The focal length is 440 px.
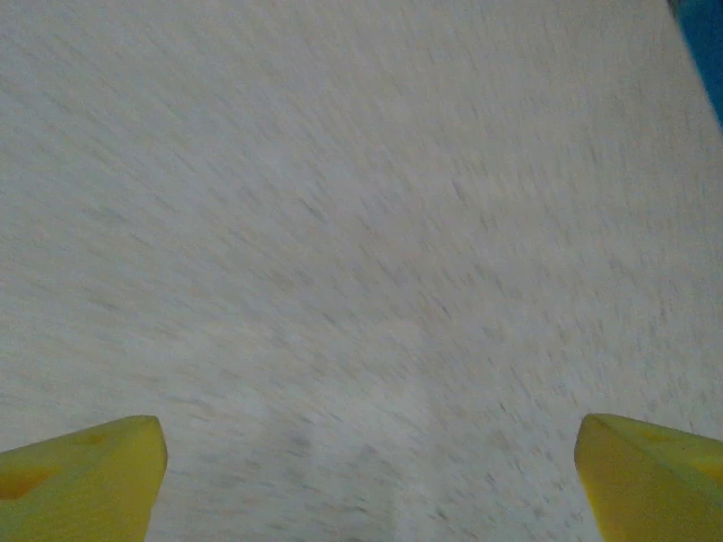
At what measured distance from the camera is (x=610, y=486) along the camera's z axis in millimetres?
82

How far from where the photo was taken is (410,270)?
0.758 ft

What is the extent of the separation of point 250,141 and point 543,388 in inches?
7.93

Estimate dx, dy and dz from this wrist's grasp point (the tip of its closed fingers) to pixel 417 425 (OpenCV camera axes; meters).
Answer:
(0.024, 0.034, 0.110)

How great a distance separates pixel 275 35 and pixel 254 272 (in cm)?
15.8

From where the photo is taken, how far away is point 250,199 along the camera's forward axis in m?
0.23

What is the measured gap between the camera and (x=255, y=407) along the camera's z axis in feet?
0.64

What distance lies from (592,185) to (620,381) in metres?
0.12

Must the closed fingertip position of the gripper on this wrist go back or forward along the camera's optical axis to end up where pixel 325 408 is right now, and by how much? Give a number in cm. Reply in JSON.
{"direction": "forward", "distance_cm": 10.6}

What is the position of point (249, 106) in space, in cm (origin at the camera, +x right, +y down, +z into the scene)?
(-6.5, -9.6, 25.0)

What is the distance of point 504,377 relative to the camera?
219mm

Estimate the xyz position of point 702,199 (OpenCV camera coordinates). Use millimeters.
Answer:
(223, -50, 288)

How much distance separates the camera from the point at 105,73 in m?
0.24

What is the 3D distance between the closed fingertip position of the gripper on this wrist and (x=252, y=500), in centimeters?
11.5

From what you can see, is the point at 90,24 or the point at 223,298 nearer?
the point at 223,298

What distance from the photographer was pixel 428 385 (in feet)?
0.69

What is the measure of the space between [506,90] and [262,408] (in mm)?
248

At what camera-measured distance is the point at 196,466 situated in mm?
181

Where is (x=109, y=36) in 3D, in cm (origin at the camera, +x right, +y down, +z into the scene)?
(-14.5, -13.6, 25.0)

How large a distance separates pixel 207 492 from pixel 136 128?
18.4 centimetres

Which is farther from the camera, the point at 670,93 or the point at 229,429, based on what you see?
the point at 670,93

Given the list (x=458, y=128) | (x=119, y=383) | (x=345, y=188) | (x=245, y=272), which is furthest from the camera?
(x=458, y=128)

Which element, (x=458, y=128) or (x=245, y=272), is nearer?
(x=245, y=272)

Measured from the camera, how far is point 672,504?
66mm

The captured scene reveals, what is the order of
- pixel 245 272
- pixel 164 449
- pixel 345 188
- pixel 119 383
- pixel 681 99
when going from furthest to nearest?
1. pixel 681 99
2. pixel 345 188
3. pixel 245 272
4. pixel 119 383
5. pixel 164 449

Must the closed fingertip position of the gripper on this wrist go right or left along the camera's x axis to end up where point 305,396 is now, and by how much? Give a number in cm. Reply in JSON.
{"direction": "left", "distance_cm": 2.7}

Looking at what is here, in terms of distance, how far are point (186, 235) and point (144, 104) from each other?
8.3 cm
